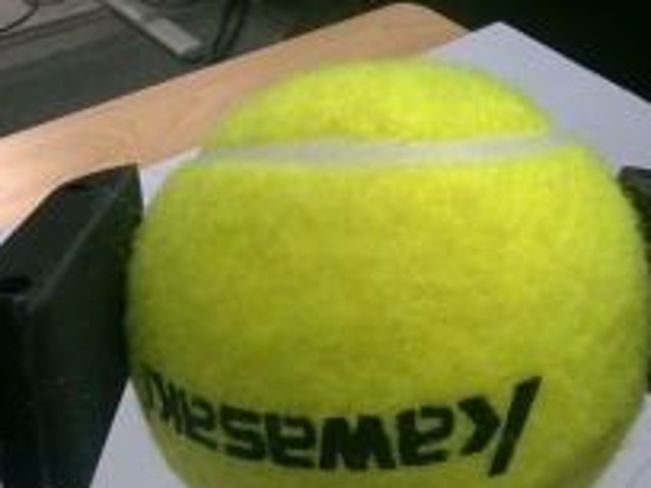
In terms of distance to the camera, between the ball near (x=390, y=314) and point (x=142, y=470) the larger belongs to point (x=142, y=470).
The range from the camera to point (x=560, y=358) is 0.077 m.
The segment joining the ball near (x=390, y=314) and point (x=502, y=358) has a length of 0.013 m.
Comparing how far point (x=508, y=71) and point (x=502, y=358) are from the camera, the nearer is point (x=502, y=358).
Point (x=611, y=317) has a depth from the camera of 0.081 m.
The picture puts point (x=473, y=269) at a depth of 0.074 m.
